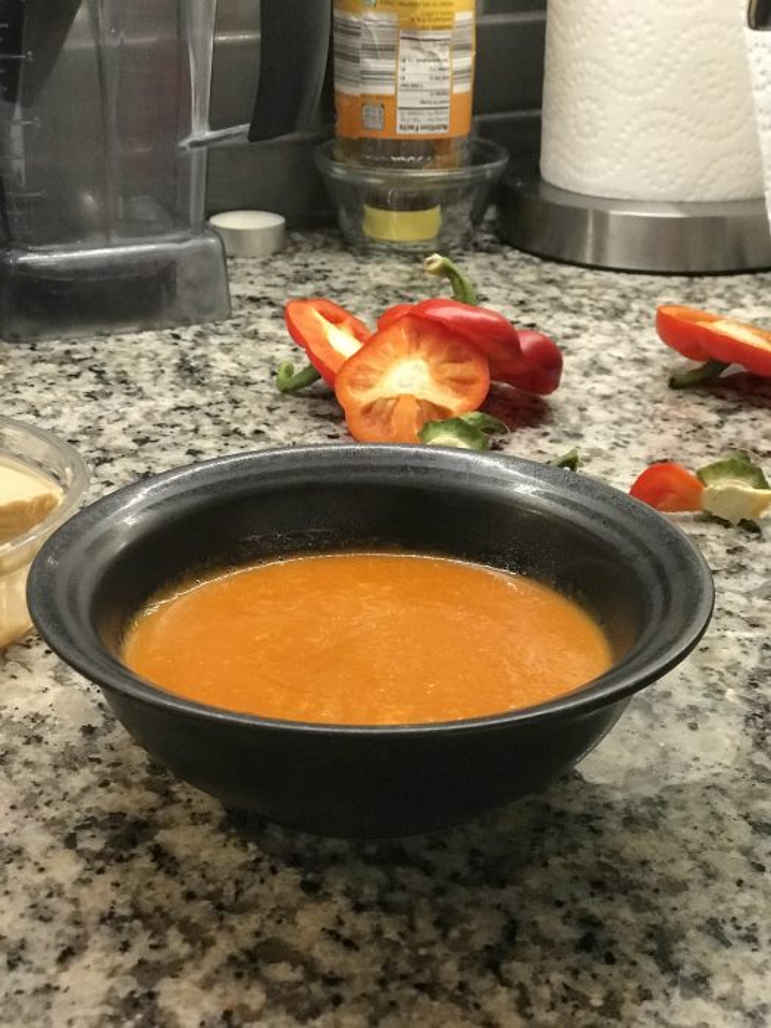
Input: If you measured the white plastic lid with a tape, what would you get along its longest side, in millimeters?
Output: Approximately 40mm.
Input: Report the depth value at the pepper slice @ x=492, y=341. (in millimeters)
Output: Approximately 947mm.
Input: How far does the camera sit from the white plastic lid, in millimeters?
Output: Approximately 1209mm.
